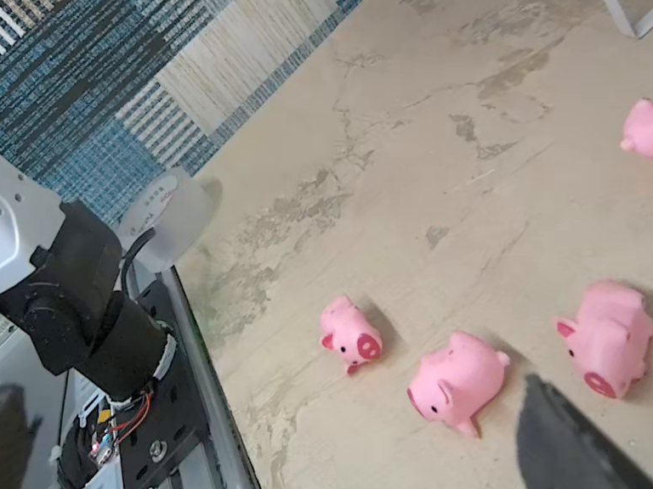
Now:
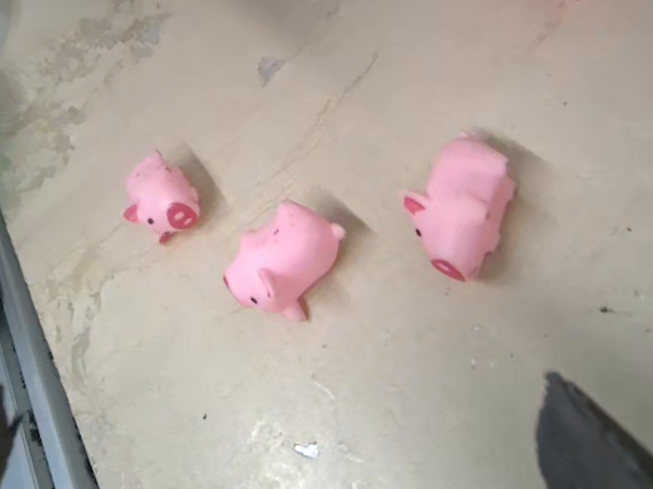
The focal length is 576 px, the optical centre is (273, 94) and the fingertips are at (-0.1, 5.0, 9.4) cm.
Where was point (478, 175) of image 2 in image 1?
[618, 305]
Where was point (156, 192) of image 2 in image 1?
[348, 324]
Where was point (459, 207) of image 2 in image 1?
[603, 328]
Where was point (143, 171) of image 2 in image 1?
[336, 308]
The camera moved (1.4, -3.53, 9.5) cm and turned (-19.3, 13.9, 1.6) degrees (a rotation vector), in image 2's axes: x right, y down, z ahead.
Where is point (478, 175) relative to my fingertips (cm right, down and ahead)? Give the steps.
Same point in image 1: (618, 305)
Lens distortion: small, but non-square pixels can throw off triangulation
Depth by eye: about 19.6 cm
Right of the camera: about 7.0 cm
Down from the camera: about 2.6 cm
From the fingertips = (right, down, depth) - fingertips = (7.0, 2.6, 19.6) - (-0.1, 5.0, 9.4) = (7.1, -2.4, 10.2) cm
Would the fingertips close on that exact spot? no
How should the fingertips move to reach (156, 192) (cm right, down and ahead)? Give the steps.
Same point in image 1: (348, 324)
Lens distortion: small, but non-square pixels can throw off triangulation
Depth by eye: about 26.7 cm
Right of the camera: about -5.4 cm
Down from the camera: about 4.2 cm
From the fingertips = (right, down, depth) - fingertips = (-5.4, 4.2, 26.7) - (-0.1, 5.0, 9.4) = (-5.3, -0.8, 17.3) cm
Would the fingertips close on that exact spot? no
